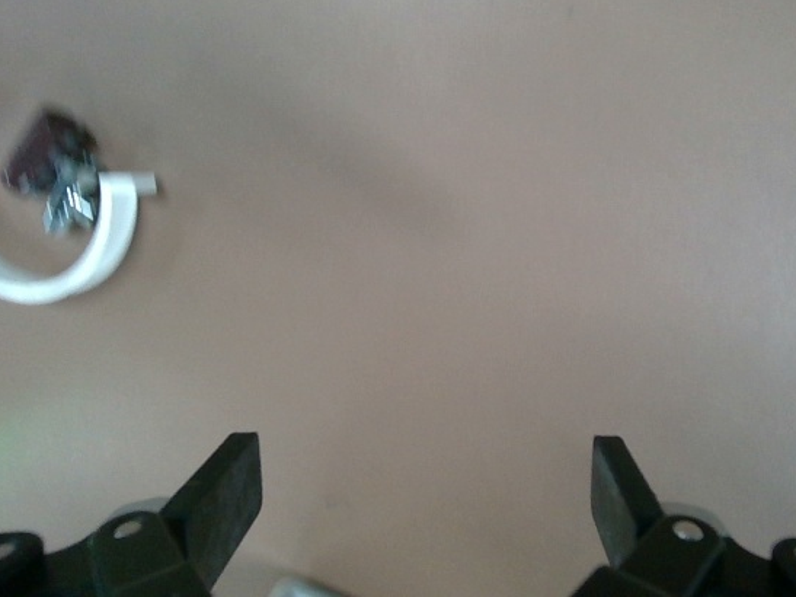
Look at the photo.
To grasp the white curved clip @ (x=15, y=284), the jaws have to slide left.
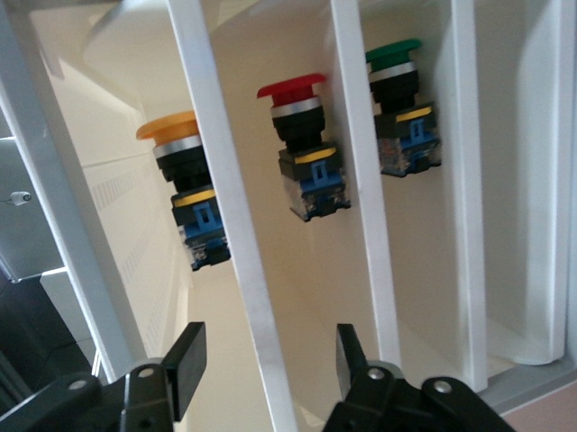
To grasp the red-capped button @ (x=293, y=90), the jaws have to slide right.
